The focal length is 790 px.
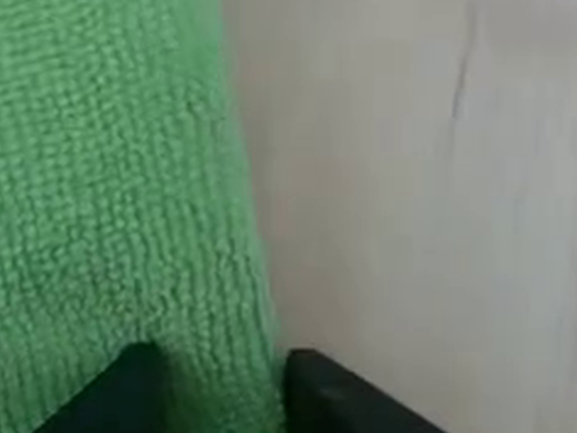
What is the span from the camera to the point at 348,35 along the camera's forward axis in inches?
4.08

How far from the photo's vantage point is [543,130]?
0.362ft

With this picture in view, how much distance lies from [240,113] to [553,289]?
0.155 ft

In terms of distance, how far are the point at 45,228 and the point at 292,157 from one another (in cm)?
3.2

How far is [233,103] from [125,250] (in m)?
0.02

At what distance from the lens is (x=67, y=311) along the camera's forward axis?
9.7 centimetres

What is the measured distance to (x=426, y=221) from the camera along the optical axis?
0.11 meters

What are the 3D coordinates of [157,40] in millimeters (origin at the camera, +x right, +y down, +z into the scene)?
(-17, -22, 99)

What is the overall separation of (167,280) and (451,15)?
0.162ft

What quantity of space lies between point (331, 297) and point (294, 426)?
0.02m

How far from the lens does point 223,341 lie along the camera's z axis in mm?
101

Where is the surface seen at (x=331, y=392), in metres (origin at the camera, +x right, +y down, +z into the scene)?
(0.004, 0.019, 0.088)

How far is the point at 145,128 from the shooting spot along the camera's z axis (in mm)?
99

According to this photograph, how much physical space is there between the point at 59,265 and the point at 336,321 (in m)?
0.04

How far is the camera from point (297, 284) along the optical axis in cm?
10.2

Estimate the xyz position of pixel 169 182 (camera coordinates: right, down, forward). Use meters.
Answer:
(-0.015, -0.004, 0.099)

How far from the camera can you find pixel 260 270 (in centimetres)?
10.2

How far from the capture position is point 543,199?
0.362ft
